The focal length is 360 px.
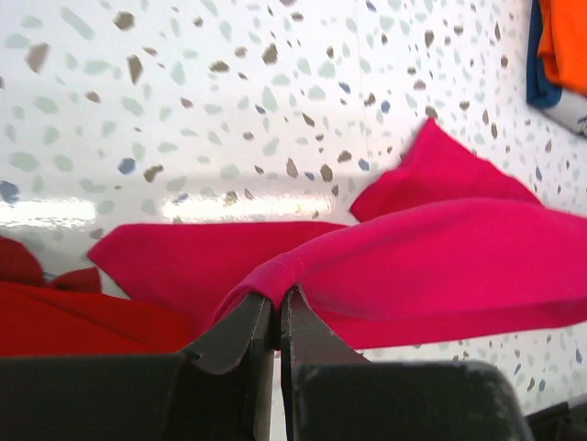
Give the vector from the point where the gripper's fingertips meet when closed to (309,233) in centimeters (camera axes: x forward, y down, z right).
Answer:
(21.7, -1.4, 1.8)

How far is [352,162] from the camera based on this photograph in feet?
1.322

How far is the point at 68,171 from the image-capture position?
11.65 inches

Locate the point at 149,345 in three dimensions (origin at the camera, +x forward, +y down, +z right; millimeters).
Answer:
(264, 91, -112)

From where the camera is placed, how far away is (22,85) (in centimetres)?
28.9

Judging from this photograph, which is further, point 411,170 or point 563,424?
point 563,424

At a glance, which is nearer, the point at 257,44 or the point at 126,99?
the point at 126,99

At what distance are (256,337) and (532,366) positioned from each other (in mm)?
543

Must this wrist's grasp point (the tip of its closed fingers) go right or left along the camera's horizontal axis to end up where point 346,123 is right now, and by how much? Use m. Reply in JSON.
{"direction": "right", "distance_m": 0.061}

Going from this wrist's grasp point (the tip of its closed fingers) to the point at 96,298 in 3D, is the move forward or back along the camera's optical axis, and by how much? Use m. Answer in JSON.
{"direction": "forward", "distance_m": 0.104}

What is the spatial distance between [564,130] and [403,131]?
319 mm

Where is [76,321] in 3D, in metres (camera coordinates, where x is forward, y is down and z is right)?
(0.244, 0.067, -0.154)

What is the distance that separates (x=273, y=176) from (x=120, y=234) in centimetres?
15.2

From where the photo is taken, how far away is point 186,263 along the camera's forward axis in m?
0.308

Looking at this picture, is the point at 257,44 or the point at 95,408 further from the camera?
the point at 257,44

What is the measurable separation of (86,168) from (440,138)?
0.394 m

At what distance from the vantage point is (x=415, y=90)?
1.468 ft

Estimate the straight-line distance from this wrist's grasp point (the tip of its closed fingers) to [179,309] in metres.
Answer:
0.174

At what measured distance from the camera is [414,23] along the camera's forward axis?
458mm

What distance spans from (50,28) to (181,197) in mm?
177

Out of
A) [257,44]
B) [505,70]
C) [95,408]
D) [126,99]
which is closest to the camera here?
[95,408]

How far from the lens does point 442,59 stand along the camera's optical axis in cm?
47.1

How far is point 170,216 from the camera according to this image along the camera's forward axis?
12.74 inches

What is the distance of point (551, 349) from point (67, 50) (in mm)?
675

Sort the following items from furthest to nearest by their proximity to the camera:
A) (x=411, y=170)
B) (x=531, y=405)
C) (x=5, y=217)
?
(x=531, y=405)
(x=411, y=170)
(x=5, y=217)

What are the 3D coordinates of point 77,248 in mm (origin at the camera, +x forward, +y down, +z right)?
(293, 21, -184)

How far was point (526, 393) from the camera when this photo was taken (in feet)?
1.555
